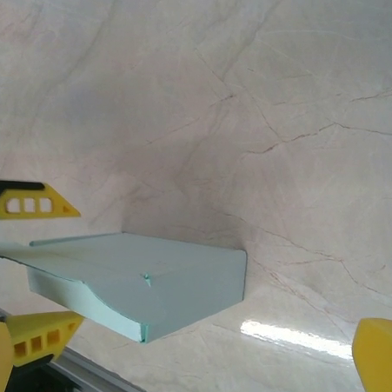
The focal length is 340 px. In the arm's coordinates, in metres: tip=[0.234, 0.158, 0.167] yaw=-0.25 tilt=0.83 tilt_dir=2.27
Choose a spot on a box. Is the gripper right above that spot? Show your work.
Box: at (155, 282)
Where the gripper would land: (351, 261)
Error right in the picture ≈ -0.076 m
Error up in the picture ≈ -0.006 m
Picture right, in the arm's axes = (cos(yaw), sin(yaw)) = (cos(-0.25), sin(-0.25)) = (0.969, -0.247)
Picture up, in the arm's axes = (-sin(yaw), cos(yaw)) = (0.247, 0.969)
Move = error right * picture right + error up * picture up = -0.076 * (0.969, -0.247) + (-0.006) * (0.247, 0.969) = (-0.075, 0.013) m
Goal = tip + move = (0.234, 0.158) + (-0.075, 0.013) = (0.159, 0.171) m
Distance to move = sqrt((-0.075)^2 + 0.013^2) = 0.076 m
Lined up (within 0.02 m)? 0.076 >= 0.02, so no
